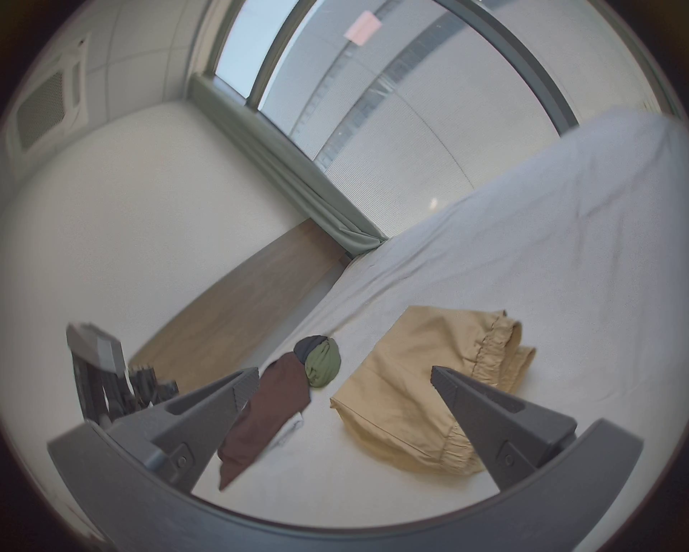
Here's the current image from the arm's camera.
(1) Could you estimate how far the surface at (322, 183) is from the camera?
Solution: 114.5 centimetres
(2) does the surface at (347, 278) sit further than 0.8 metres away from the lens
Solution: Yep
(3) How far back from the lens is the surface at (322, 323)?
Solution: 74.5 centimetres
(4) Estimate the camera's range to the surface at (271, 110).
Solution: 110.4 centimetres
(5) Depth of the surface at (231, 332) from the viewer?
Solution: 82.4 centimetres
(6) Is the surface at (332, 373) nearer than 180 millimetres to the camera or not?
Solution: Nope
